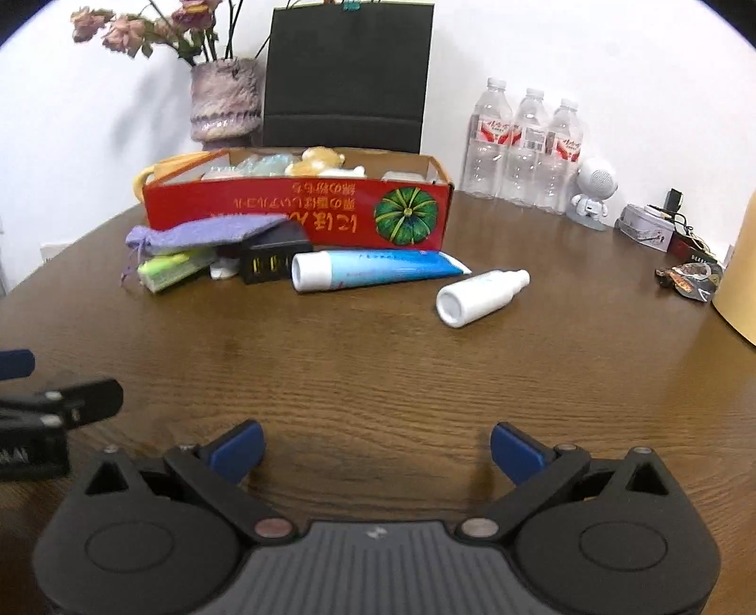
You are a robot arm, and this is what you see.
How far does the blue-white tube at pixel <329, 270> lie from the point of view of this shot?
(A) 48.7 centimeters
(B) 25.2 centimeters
B
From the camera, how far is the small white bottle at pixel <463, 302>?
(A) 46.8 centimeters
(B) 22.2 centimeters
B
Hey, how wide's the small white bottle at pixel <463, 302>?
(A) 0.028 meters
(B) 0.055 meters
A
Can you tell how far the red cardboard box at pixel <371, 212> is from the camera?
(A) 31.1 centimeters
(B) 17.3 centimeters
A
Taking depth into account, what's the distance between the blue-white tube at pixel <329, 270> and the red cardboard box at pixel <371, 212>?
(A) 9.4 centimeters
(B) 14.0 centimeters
A
